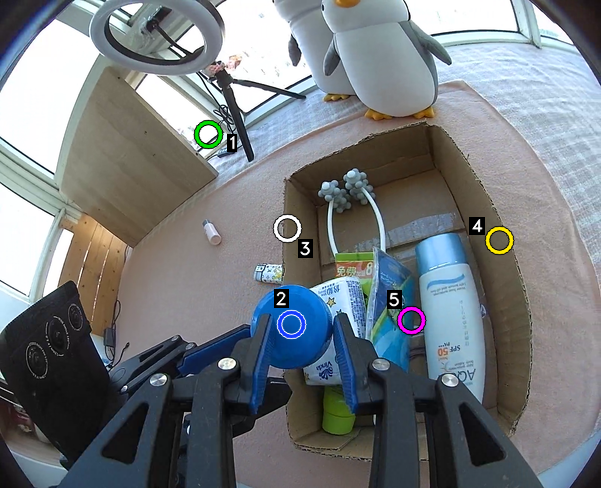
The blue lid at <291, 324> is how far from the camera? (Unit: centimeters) 12.5 centimeters
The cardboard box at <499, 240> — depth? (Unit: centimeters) 11.5 centimeters
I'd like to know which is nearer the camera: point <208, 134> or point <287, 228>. point <287, 228>
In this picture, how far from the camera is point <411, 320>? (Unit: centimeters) 17.1 centimeters
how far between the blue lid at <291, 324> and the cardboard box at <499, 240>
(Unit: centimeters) 14.9 centimeters
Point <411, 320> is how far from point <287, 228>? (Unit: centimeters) 13.6 centimeters
